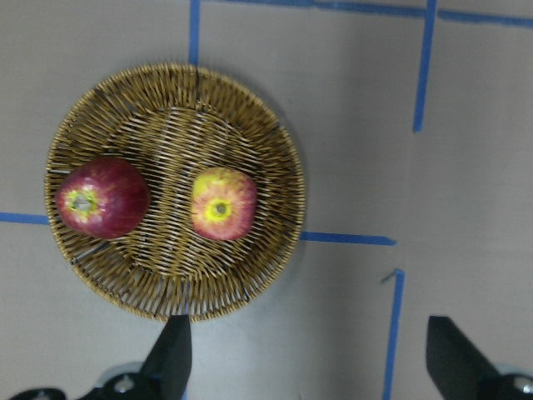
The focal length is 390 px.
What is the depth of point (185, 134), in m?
0.399
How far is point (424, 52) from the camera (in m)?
0.401
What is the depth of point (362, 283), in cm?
43.4
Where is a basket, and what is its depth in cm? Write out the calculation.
Location: (178, 120)
Endpoints: (45, 192), (304, 192)
Span in the image = 304 - 45 = 259 px
Physical span ≈ 24.7 cm
Distance = focal length * physical span / span in the image = 390 * 24.7 / 259 = 37.2 cm
